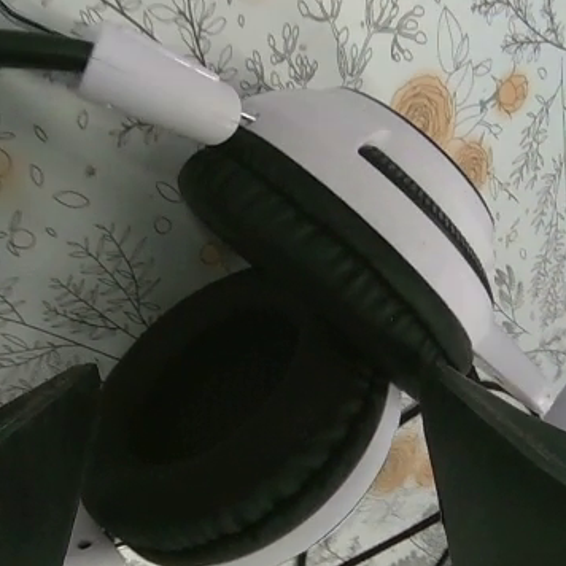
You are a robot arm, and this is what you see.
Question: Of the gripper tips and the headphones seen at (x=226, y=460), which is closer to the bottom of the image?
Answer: the headphones seen at (x=226, y=460)

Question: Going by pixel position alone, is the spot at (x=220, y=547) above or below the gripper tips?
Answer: below

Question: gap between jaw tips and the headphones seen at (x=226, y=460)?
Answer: 0.023 m

